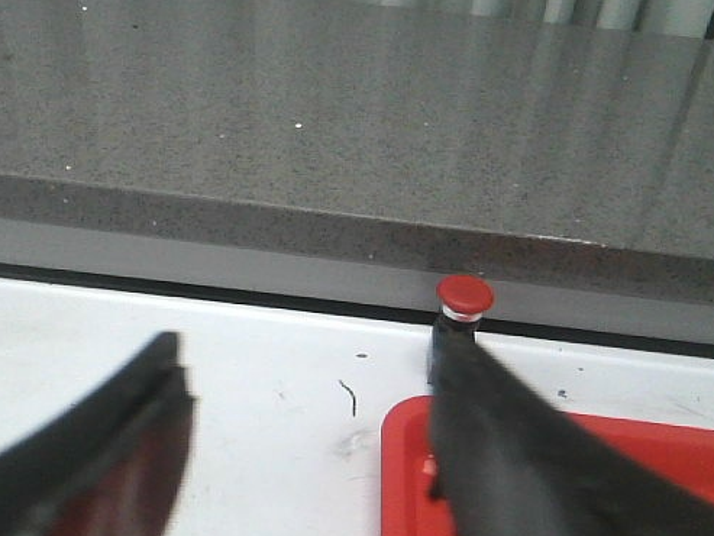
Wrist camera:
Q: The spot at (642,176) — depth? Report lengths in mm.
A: Depth: 644 mm.
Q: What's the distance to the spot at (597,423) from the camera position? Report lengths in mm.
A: It's about 469 mm away.
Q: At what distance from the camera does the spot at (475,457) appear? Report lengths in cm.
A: Close to 10.0 cm.
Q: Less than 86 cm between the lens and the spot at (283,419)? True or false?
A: true
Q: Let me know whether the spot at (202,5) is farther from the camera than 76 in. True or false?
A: false
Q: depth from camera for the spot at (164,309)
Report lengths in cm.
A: Approximately 56.4 cm.
